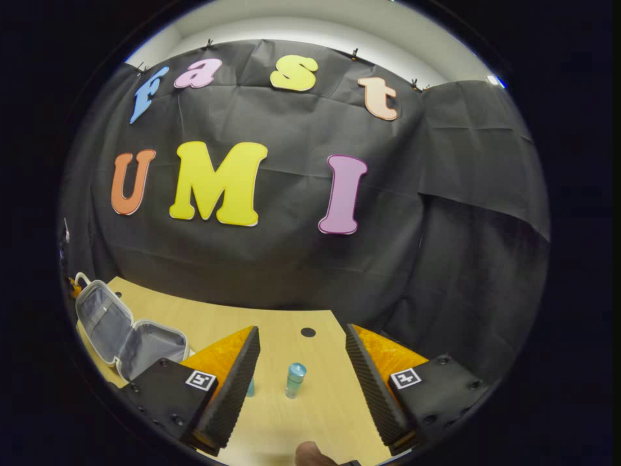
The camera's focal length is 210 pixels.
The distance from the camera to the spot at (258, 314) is 73.6 cm.
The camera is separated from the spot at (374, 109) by 74.9 cm.
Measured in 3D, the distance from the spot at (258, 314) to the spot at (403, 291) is 70.8 cm.
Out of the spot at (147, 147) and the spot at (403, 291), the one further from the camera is the spot at (403, 291).
